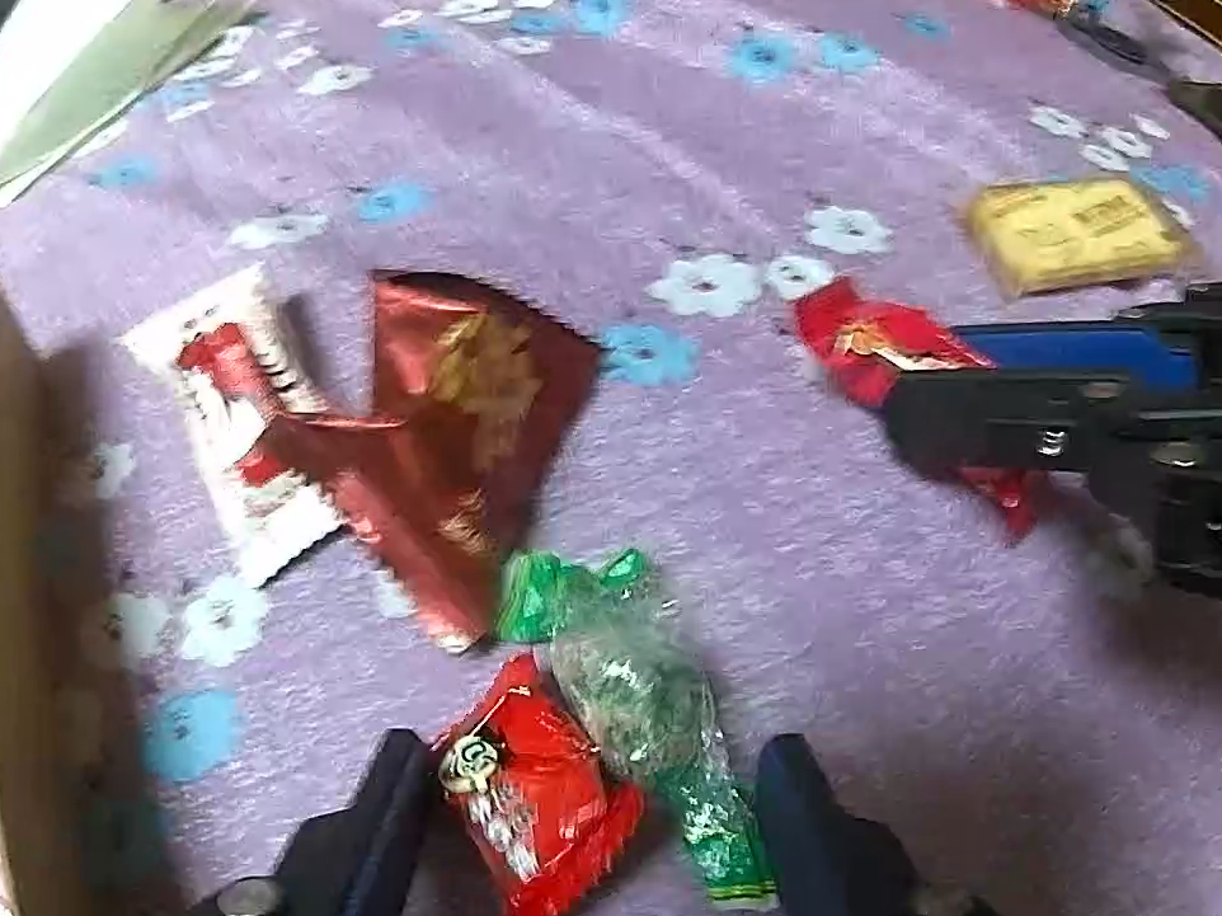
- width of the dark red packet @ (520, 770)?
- 2.3 cm
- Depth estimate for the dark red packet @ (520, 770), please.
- 11.2 cm
